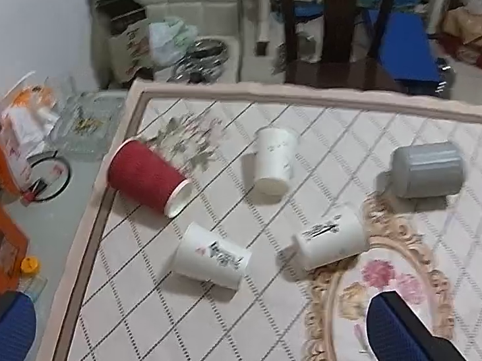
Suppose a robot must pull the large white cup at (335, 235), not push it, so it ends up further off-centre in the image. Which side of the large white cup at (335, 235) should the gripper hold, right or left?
Right.
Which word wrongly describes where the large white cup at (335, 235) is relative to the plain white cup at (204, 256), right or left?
Left.
